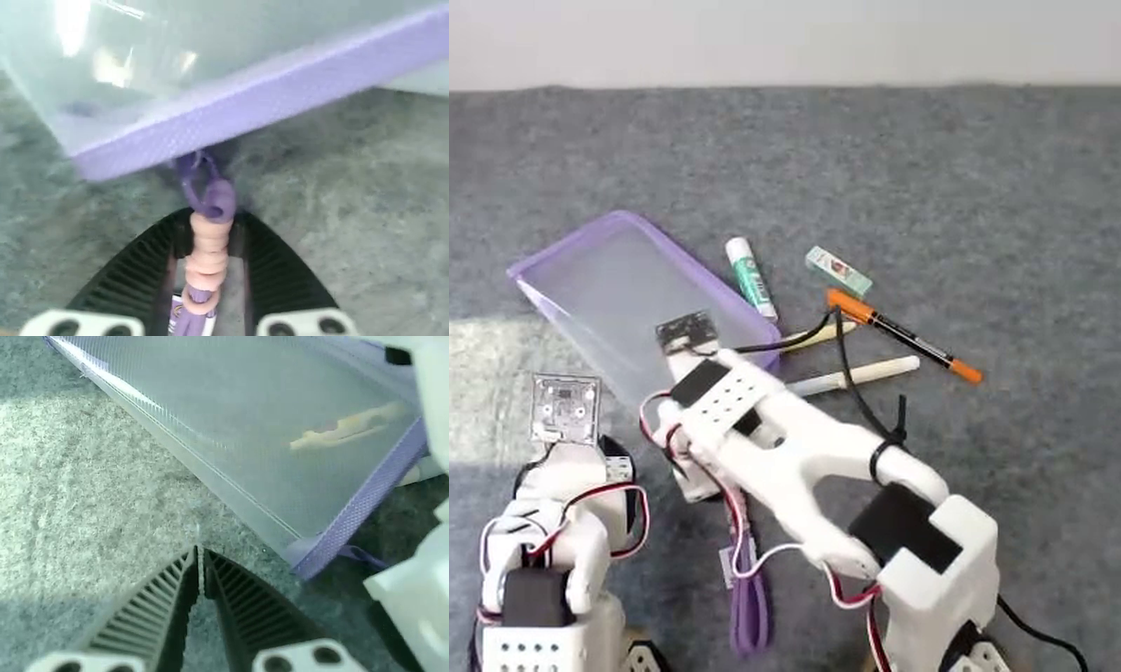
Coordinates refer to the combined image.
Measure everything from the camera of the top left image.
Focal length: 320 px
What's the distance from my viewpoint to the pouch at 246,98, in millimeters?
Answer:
65 millimeters
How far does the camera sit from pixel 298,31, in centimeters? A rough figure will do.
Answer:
9 centimeters
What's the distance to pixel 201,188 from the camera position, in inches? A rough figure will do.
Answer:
4 inches
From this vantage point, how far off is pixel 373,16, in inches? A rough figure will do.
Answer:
3 inches
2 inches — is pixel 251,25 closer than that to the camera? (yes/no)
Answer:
no
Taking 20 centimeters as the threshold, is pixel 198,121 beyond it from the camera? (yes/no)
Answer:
no
